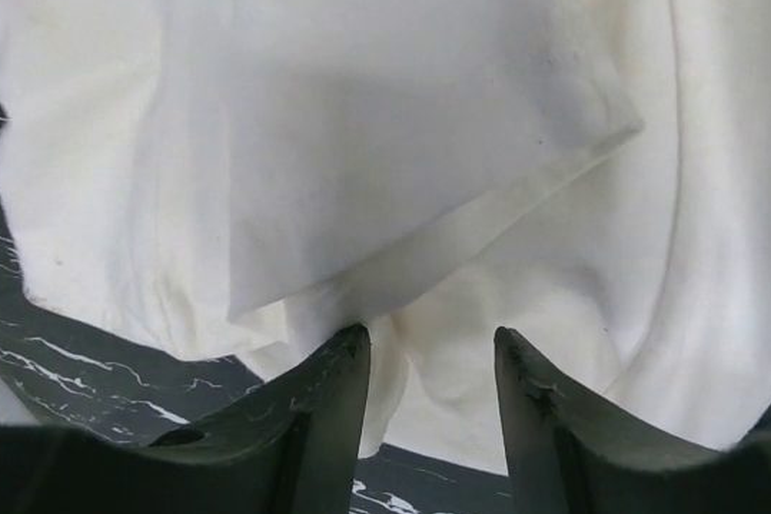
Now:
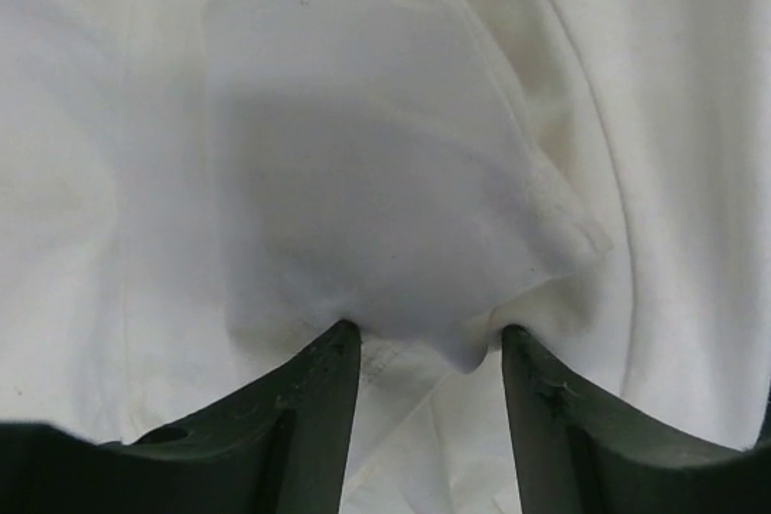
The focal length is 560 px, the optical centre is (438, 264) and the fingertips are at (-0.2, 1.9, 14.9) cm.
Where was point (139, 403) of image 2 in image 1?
[164, 270]
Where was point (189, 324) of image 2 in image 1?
[212, 191]
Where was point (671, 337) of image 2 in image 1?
[717, 234]
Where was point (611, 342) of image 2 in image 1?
[647, 236]
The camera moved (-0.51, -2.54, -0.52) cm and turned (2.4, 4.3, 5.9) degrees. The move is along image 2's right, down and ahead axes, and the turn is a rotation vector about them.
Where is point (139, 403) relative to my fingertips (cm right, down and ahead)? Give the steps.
In image 1: (164, 270)
Lens distortion: small
Corrected for the turn = (164, 270) rotated by (-2.4, -4.3, -5.9) degrees = (113, 326)
Shift in y = 326 - 403 = -77 px
Pixels from centre = 326 - 264 = 62 px
Depth = (focal length * move down - pixels from centre * move ahead) / shift = (560 * (-2.54) - 62 * (-0.52)) / (-77) = (-1422.4 - (-32.24)) / (-77) = -1390.16 / (-77) = 18.1 cm
Right of the camera = (x - centre x) * depth / focal length = (139 - 438) * 18.1 / 560 = -9.7 cm
Down from the camera = (y - centre y) * depth / focal length = (403 - 264) * 18.1 / 560 = 4.5 cm
From the fingertips = (right, down, depth) - fingertips = (-9.7, 4.5, 18.1) - (-0.2, 1.9, 14.9) = (-9.5, 2.6, 3.2) cm
Between the fingers? no
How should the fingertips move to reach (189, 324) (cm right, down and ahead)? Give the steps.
In image 1: (212, 191)
Lens distortion: small
Corrected for the turn = (212, 191) rotated by (-2.4, -4.3, -5.9) degrees = (157, 239)
Shift in y = 239 - 324 = -85 px
Pixels from centre = 239 - 264 = -25 px
Depth = (focal length * move down - pixels from centre * move ahead) / shift = (560 * (-2.54) - (-25) * (-0.52)) / (-85) = (-1422.4 - 13) / (-85) = -1435.4 / (-85) = 16.9 cm
Right of the camera = (x - centre x) * depth / focal length = (189 - 438) * 16.9 / 560 = -7.5 cm
Down from the camera = (y - centre y) * depth / focal length = (324 - 264) * 16.9 / 560 = 1.8 cm
From the fingertips = (right, down, depth) - fingertips = (-7.5, 1.8, 16.9) - (-0.2, 1.9, 14.9) = (-7.3, -0.1, 2.0) cm
Between the fingers? no
